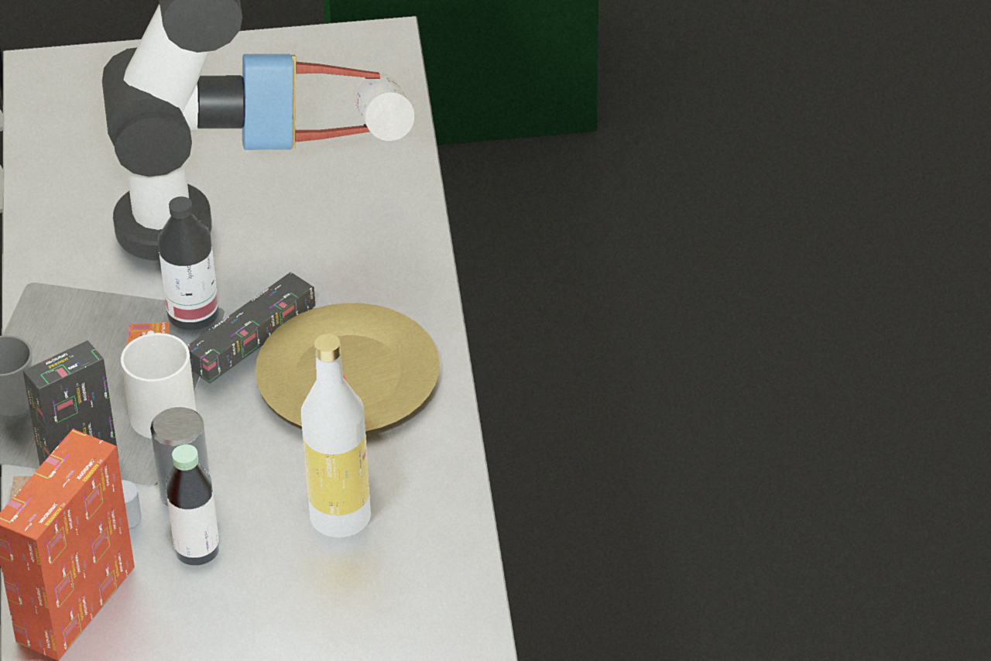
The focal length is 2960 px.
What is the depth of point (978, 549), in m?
4.784
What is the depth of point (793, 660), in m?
4.626
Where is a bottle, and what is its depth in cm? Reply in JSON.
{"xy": [191, 508], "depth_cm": 356.7}
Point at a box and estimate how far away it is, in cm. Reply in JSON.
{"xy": [249, 326], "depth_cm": 388.4}
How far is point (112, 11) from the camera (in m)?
5.826
